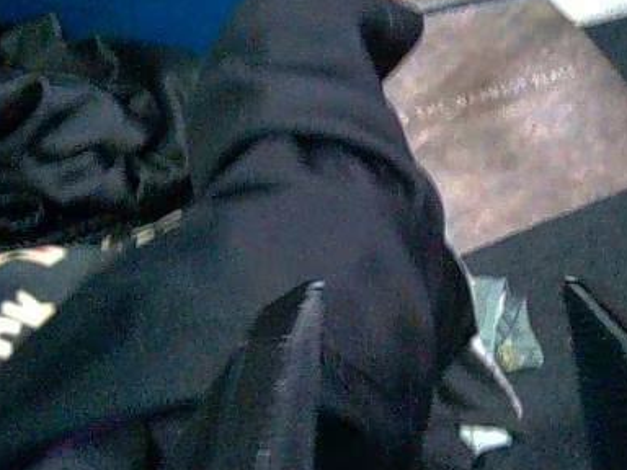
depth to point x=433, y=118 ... 85.4 cm
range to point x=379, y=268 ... 15.9 cm
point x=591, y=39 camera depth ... 95.3 cm
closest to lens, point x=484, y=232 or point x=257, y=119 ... point x=257, y=119
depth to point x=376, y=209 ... 16.8 cm
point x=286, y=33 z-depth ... 19.3 cm
